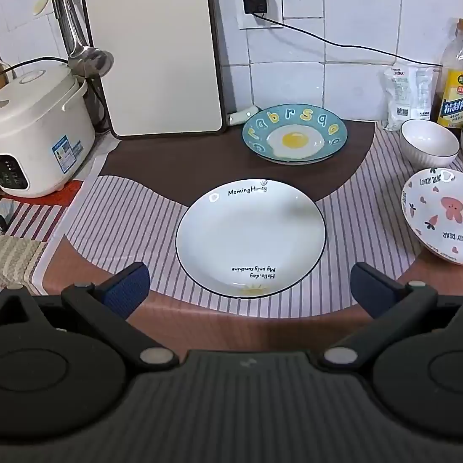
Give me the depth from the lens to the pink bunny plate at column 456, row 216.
43.4 cm

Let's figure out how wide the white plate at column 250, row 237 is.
21.1 cm

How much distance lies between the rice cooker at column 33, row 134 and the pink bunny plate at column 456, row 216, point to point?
75.5 cm

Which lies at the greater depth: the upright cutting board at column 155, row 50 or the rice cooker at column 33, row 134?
the upright cutting board

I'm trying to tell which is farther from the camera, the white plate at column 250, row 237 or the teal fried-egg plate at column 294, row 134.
the teal fried-egg plate

